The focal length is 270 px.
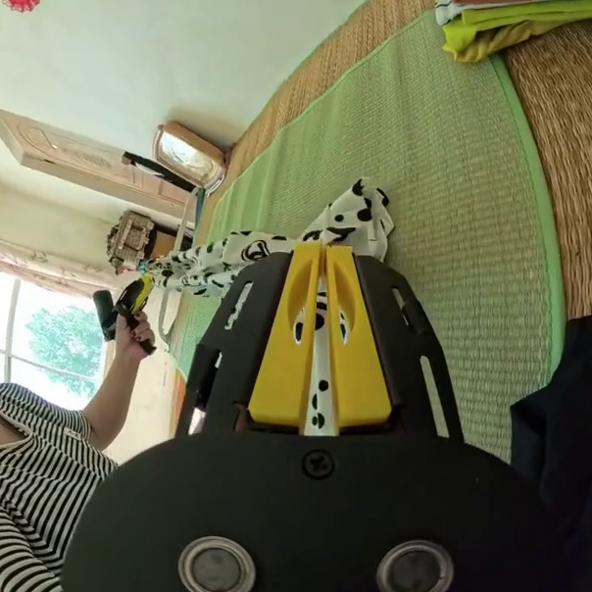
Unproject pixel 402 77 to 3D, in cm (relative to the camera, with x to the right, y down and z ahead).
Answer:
(14.6, -30.0, 28.5)

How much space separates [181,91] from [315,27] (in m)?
0.581

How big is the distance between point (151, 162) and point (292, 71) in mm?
1113

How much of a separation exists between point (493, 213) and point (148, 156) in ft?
5.570

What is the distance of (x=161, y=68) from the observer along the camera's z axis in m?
0.692

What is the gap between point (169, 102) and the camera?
87.4 cm

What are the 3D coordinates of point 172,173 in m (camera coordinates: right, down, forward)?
(-0.757, -0.700, 1.447)

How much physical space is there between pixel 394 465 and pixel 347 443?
1.1cm

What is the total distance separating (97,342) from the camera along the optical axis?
2901mm

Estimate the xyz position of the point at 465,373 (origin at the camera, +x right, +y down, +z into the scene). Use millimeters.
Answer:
(130, 65, 188)

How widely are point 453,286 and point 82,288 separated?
3585mm

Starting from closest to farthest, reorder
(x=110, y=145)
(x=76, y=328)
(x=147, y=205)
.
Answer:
(x=110, y=145), (x=147, y=205), (x=76, y=328)

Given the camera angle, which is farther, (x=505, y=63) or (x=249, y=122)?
(x=249, y=122)

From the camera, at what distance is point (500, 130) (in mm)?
172

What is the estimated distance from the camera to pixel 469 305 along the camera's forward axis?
0.193m

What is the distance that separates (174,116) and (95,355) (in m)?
3.150

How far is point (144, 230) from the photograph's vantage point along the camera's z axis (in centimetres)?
242.2

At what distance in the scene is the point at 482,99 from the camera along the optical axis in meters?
0.184

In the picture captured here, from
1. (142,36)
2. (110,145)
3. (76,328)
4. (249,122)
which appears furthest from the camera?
(76,328)

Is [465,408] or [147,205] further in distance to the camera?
[147,205]

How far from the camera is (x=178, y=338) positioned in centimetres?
121.6

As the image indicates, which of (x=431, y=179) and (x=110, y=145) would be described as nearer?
(x=431, y=179)

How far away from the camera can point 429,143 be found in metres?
0.243
